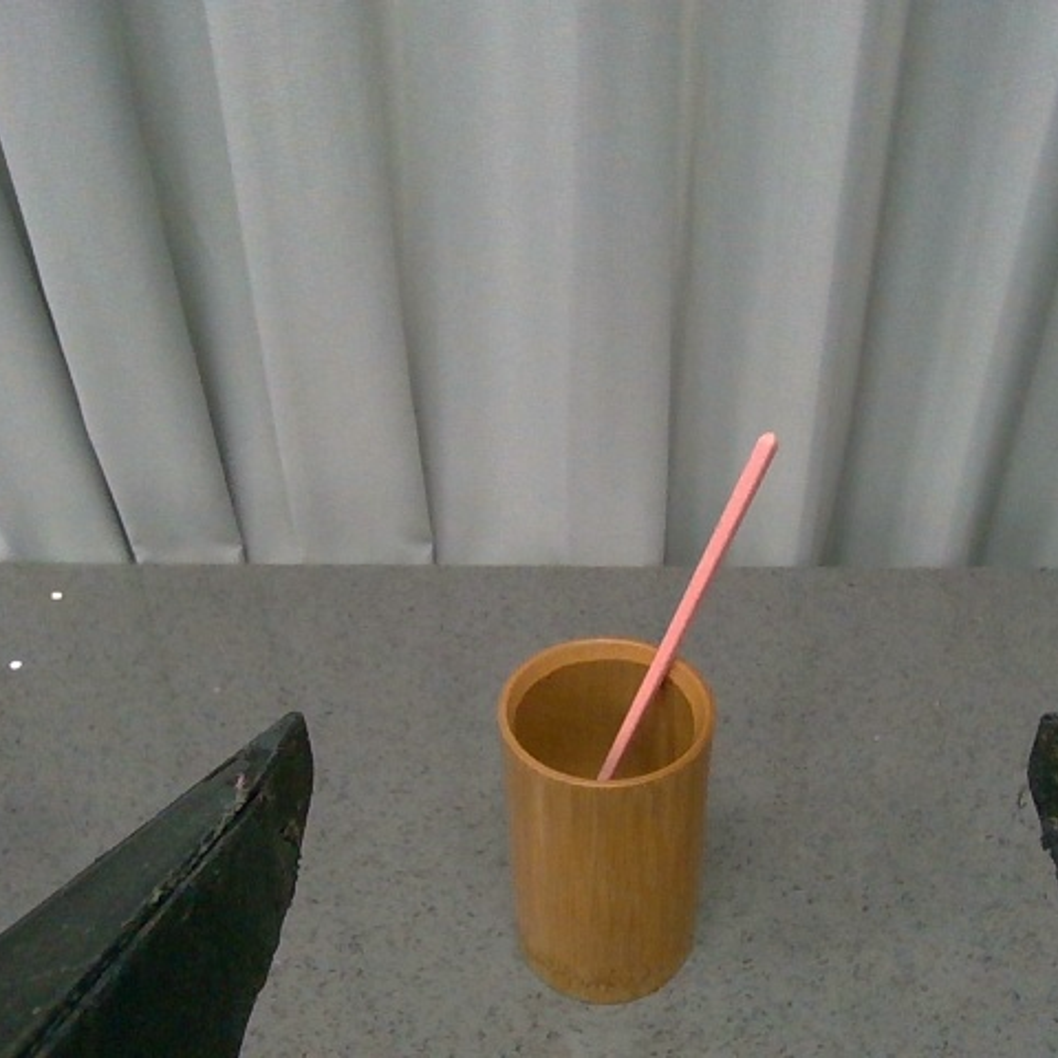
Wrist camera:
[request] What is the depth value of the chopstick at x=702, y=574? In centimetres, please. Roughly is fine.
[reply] 33 centimetres
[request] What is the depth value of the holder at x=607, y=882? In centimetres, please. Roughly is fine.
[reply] 32 centimetres
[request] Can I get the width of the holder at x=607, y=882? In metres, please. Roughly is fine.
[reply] 0.07 metres
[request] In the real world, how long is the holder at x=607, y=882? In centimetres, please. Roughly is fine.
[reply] 15 centimetres
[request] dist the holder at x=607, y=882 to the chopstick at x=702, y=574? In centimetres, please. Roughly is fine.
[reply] 12 centimetres
